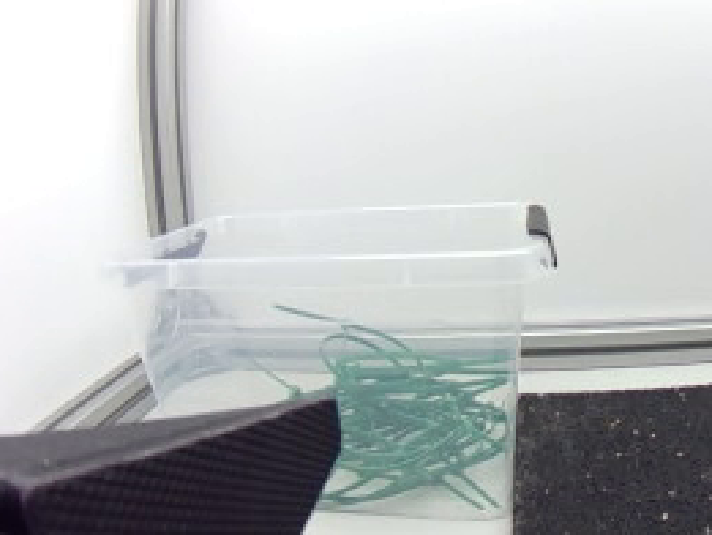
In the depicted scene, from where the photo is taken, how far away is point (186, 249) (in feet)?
1.590

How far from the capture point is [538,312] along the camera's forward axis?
0.614 meters

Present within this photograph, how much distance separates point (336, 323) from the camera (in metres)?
0.341

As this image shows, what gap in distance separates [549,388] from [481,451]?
0.209 m

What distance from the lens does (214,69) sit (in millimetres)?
642

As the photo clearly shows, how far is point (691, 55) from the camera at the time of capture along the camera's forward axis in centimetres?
50.9

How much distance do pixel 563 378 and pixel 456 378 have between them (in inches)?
10.49

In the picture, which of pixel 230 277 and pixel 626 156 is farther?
pixel 626 156

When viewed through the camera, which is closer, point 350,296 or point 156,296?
point 350,296

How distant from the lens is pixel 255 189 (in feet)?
2.169

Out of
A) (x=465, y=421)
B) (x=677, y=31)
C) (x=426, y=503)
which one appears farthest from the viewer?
(x=677, y=31)

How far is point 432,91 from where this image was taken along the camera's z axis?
58.7 cm

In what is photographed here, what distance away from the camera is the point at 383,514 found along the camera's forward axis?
383mm

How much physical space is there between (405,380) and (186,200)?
41.1 centimetres

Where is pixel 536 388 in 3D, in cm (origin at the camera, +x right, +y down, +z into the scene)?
(16.1, 11.2, 53.9)

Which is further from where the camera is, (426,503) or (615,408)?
(615,408)

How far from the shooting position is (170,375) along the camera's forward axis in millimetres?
396

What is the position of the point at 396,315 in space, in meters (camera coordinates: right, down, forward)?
(0.021, 0.025, 0.329)

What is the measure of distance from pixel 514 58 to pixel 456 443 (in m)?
0.380

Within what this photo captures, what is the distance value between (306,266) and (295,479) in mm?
252

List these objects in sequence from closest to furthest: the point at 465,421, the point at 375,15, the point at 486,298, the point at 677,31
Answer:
the point at 486,298
the point at 465,421
the point at 677,31
the point at 375,15

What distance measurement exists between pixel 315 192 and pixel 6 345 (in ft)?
1.134

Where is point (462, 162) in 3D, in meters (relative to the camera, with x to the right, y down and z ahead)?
(0.103, -0.103, 0.596)
